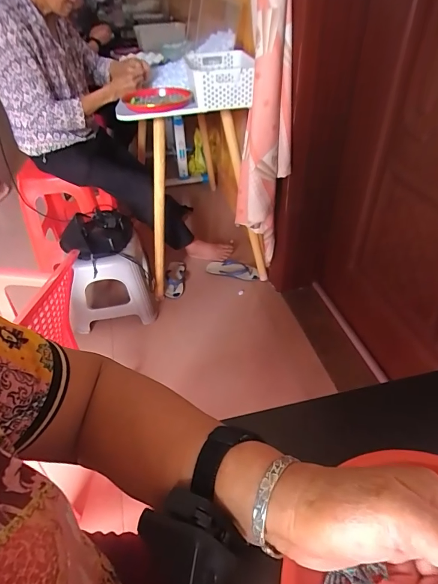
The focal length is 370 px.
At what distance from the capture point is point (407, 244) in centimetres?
111.0

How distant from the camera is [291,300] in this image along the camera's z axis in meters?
1.568

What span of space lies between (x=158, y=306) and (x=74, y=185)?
0.574 metres

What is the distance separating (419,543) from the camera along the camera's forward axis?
0.169 meters

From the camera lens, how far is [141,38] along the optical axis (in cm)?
213.9

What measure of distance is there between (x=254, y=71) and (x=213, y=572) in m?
1.184

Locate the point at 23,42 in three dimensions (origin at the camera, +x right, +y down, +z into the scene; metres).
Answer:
(-0.577, -0.735, 1.099)

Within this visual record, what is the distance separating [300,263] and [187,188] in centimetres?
104.5

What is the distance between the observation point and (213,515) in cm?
22.1

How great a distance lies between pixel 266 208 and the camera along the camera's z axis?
1.231 metres

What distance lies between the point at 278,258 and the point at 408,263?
604 millimetres

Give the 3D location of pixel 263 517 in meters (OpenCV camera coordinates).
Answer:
(0.025, 0.127, 0.210)

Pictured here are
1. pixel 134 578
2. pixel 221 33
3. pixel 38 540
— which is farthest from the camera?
pixel 221 33

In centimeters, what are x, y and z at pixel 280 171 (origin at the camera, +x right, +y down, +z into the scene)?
(19.8, -38.9, 119.9)

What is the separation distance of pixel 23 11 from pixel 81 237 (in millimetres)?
684

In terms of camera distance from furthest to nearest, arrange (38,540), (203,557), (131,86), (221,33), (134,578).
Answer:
(221,33) > (131,86) > (134,578) > (38,540) > (203,557)

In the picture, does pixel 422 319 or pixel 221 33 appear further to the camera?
pixel 221 33

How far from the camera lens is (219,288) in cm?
166.4

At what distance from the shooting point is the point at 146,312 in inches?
58.27

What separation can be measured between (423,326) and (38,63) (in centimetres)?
147.1

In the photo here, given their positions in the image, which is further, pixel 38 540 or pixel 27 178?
pixel 27 178

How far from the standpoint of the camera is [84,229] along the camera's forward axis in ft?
4.369

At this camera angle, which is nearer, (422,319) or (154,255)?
(422,319)
